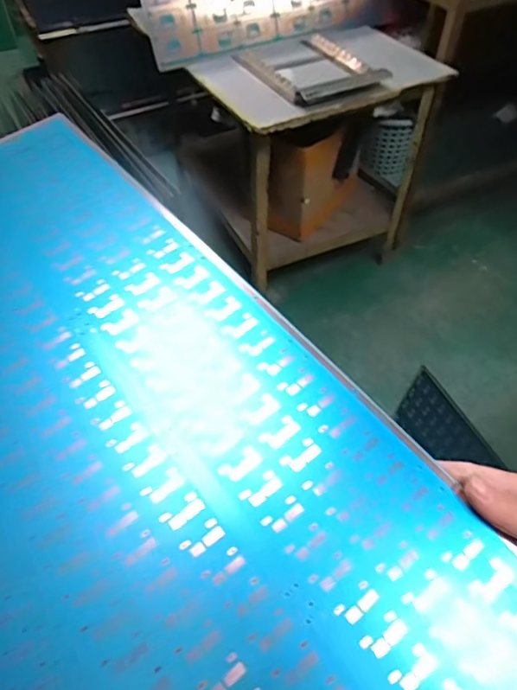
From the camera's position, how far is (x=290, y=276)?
126.8cm

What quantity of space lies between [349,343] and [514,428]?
38.6 centimetres

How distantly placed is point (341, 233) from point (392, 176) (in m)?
0.282

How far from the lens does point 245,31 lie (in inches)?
39.97

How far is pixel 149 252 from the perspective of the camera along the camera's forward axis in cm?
40.0

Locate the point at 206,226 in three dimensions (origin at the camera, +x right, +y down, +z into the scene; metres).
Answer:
(-0.145, -0.329, 1.427)

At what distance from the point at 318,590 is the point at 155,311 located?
21.0 cm

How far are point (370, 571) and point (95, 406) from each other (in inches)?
7.59

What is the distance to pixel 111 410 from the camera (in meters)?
0.331

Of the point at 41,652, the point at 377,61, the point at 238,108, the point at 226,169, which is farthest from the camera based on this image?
the point at 226,169

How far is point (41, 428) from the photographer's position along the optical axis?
1.077 feet

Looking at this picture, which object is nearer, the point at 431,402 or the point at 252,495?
the point at 252,495

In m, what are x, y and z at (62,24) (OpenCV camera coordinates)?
(-0.497, -0.813, 1.308)

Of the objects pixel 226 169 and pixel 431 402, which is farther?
pixel 226 169

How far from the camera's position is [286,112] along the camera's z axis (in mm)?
917

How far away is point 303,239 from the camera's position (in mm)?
1213

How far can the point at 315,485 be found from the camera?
302 millimetres

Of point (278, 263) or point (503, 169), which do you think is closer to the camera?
point (278, 263)

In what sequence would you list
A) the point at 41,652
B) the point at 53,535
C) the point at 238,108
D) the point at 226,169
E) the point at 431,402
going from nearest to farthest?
the point at 41,652, the point at 53,535, the point at 431,402, the point at 238,108, the point at 226,169

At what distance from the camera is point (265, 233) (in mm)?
1133

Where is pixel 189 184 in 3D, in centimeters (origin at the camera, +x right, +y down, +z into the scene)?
(-19.9, -46.5, 149.7)

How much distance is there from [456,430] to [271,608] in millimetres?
545

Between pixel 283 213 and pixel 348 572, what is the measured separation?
3.162 feet
